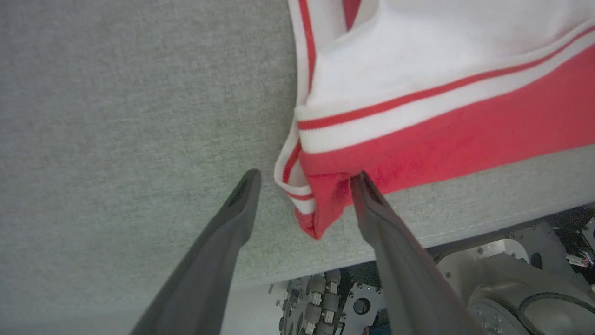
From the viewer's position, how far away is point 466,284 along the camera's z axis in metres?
0.341

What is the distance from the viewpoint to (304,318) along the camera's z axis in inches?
11.81
